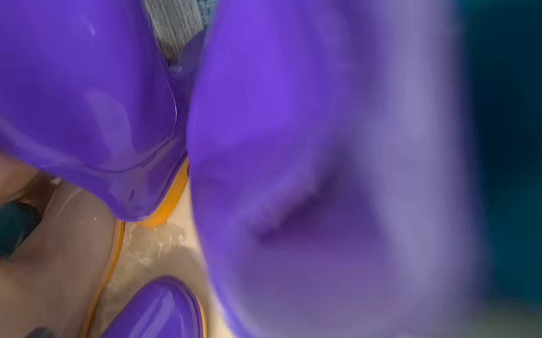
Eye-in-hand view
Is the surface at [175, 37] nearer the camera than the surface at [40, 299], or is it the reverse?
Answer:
The surface at [40, 299].
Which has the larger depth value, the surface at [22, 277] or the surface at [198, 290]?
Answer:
The surface at [198, 290].
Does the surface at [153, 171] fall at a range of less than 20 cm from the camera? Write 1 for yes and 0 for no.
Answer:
0
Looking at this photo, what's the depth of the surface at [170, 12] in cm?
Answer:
37.7 cm.
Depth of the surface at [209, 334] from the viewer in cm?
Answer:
28.4 cm.
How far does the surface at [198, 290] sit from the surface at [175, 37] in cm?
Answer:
29.7 cm.
